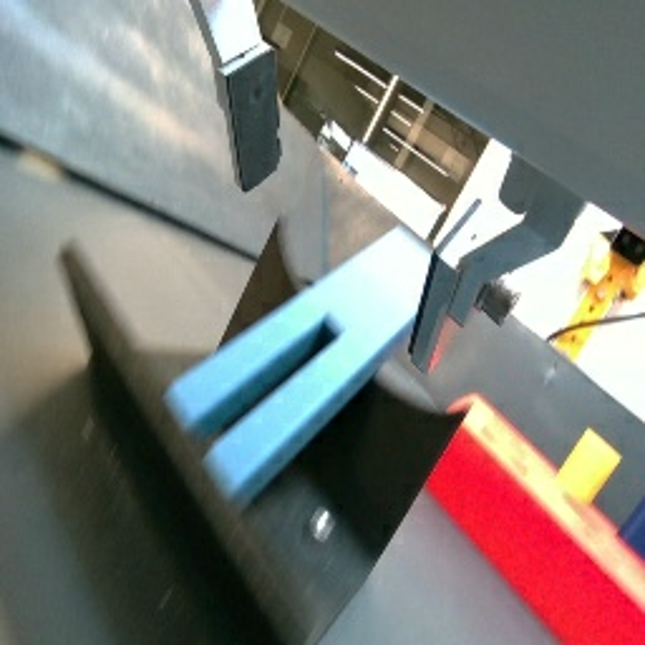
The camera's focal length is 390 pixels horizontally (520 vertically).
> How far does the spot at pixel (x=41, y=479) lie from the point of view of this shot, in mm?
Approximately 113 millimetres.
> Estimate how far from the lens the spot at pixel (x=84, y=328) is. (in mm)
The spot at pixel (x=84, y=328) sits about 137 millimetres away.
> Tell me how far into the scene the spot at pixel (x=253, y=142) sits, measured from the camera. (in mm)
Somewhere near 168 millimetres.
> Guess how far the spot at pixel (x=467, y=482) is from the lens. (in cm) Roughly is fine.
About 29 centimetres from the camera.
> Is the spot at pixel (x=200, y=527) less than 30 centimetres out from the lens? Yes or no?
yes
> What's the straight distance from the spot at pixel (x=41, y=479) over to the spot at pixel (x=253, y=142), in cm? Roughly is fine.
Roughly 12 centimetres.
